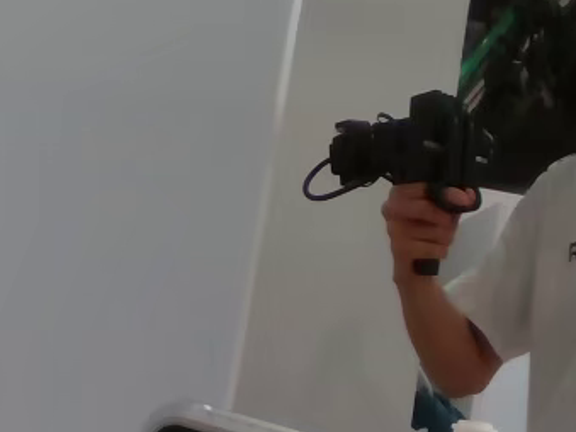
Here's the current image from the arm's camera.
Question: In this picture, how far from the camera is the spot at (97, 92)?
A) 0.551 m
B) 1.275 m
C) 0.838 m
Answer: C) 0.838 m

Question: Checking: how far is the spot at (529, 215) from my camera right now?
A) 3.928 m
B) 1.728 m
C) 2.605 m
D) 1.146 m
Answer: D) 1.146 m

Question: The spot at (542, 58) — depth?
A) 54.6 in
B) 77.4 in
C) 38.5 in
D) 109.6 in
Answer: A) 54.6 in

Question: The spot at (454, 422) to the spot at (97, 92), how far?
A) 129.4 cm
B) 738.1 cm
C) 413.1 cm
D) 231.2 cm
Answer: A) 129.4 cm

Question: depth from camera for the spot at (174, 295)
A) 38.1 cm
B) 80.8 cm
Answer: B) 80.8 cm

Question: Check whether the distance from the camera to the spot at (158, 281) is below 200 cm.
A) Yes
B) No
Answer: A) Yes

